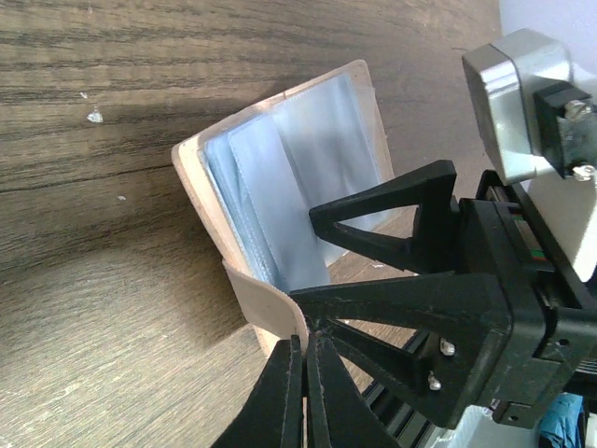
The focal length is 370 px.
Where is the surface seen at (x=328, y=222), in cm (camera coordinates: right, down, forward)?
(1.4, -0.3, 20.0)

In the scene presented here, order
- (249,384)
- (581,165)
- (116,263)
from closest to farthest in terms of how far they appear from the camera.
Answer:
(581,165)
(116,263)
(249,384)

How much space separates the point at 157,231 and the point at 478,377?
13.0 centimetres

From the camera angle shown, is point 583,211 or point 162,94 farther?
point 162,94

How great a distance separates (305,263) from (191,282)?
58mm

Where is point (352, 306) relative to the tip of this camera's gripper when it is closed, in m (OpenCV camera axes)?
(0.017, -0.006, 0.037)

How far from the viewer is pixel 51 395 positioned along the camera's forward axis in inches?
4.74

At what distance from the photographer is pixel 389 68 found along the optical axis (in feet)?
0.972

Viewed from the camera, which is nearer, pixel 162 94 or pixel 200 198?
pixel 200 198

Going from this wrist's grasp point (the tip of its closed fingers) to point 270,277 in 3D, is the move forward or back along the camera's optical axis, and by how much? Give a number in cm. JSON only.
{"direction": "forward", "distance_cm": 6.2}

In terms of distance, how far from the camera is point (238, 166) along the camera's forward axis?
0.143 m

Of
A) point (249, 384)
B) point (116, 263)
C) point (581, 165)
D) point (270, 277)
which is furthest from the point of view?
point (249, 384)

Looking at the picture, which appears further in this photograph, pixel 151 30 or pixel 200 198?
pixel 151 30

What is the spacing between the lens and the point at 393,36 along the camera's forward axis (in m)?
0.302

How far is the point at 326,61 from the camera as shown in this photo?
0.768 ft

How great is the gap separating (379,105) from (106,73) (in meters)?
0.201

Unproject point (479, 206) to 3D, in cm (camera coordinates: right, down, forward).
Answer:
(7.4, -0.8, 15.1)

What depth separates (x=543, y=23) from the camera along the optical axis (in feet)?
1.848

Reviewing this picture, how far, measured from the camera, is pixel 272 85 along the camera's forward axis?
19.9 cm

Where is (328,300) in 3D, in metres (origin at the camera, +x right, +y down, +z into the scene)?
(0.010, 0.027, 0.136)

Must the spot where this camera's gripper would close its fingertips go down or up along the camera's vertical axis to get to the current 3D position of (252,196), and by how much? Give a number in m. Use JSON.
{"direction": "up", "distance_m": 0.047}

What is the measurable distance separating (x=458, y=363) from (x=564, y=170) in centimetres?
6.9

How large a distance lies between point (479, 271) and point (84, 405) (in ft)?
0.497

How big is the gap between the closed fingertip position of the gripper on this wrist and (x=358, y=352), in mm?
58

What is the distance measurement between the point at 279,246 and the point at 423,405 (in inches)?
3.44

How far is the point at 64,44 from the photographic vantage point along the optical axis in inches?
4.93

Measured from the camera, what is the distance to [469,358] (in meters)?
0.116
